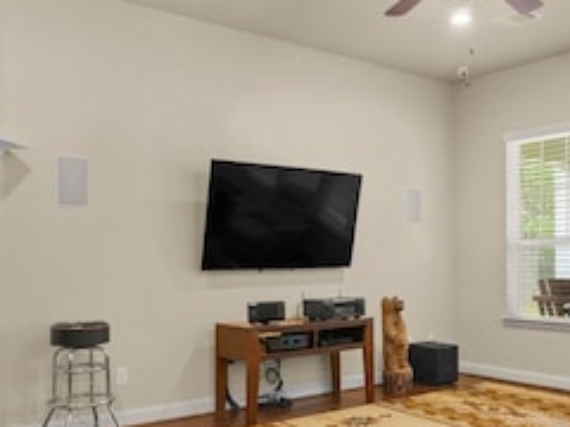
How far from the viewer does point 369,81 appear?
6180 millimetres

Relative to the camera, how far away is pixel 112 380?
15.6 ft

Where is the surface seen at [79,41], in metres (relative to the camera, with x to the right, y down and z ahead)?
(-1.32, -1.12, 4.81)

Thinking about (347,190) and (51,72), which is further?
(347,190)

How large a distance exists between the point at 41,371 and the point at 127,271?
853 millimetres

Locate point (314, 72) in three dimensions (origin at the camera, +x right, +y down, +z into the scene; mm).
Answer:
(288, -1181, 5854)

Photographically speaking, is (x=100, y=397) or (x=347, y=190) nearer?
(x=100, y=397)

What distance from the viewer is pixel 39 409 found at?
4.48 metres

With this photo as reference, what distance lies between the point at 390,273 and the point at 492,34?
2266mm

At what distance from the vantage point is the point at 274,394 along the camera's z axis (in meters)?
5.27

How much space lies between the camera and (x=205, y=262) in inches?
202

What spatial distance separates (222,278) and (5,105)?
186cm

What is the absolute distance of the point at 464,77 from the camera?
21.2 ft

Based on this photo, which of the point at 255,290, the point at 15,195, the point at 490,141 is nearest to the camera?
the point at 15,195

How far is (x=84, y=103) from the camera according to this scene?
4821 mm

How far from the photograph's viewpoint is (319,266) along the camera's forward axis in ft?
18.6

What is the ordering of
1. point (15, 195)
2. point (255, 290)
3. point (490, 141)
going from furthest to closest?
point (490, 141)
point (255, 290)
point (15, 195)

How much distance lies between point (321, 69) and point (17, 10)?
2364mm

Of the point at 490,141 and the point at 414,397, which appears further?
the point at 490,141

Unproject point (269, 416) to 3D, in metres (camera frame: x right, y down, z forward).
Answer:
(-0.09, 1.49, 4.85)

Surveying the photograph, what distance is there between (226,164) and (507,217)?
109 inches

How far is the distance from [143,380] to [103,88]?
6.71ft

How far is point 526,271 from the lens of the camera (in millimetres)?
6071
